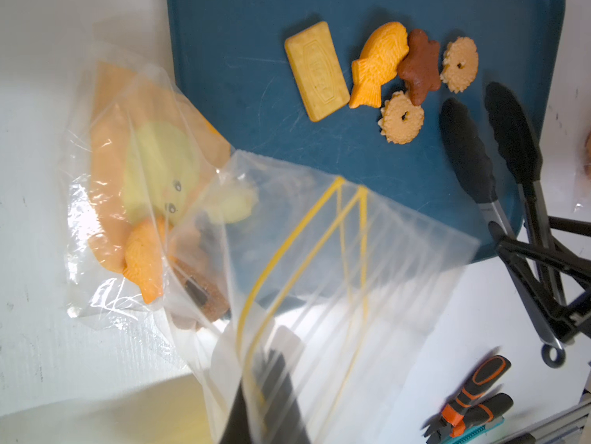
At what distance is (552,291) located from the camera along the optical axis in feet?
0.87

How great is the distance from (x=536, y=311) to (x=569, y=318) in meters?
0.02

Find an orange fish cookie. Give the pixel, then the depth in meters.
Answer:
(142,260), 0.159 meters

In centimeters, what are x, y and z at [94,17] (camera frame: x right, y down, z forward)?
(-11.8, -11.2, 13.8)

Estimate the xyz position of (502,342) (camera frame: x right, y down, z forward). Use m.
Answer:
(0.296, 0.161, 0.418)

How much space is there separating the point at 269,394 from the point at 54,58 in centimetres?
19.7

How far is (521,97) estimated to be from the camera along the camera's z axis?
0.30 metres

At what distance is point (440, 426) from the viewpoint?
0.39 metres

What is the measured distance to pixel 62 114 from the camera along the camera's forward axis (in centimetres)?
14.1

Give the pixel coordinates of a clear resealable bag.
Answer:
(338,247)

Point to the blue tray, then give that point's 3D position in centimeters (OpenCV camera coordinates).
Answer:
[238, 63], at (-4.0, -10.2, 17.5)

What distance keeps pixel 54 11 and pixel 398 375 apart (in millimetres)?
436

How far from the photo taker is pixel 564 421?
0.59 m

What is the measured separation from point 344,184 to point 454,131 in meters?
0.12

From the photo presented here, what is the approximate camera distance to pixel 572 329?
0.25m

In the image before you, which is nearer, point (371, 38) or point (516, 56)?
point (371, 38)

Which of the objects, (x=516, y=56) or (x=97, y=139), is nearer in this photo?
(x=97, y=139)

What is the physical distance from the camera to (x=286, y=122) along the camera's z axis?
7.85 inches

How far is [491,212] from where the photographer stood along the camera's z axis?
0.28m

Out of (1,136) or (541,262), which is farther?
(541,262)
